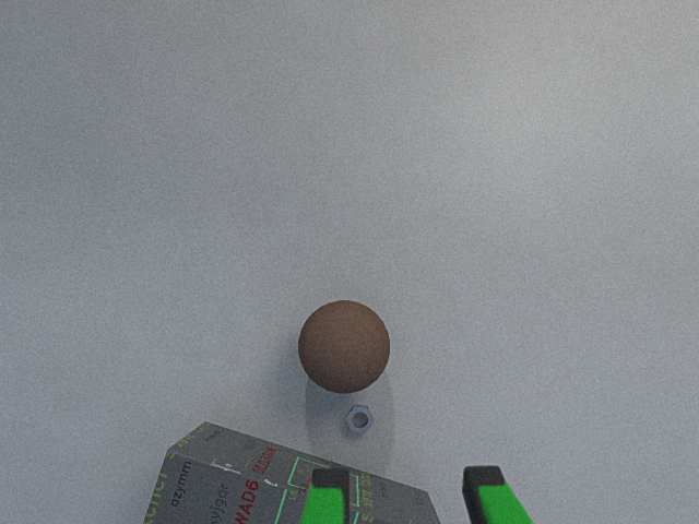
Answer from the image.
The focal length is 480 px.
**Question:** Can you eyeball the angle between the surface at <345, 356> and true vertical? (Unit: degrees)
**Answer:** 82 deg

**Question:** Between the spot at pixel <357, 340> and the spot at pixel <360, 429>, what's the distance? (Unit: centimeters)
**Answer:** 7.6 centimeters

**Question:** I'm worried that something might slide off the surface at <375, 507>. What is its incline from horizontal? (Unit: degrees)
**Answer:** 90 deg

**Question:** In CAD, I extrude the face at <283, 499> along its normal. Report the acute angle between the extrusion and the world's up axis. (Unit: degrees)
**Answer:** 0 deg

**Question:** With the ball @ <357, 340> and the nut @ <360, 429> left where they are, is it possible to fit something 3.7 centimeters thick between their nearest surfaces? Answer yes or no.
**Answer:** No

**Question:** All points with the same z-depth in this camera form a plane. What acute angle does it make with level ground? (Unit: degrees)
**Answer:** 6 deg

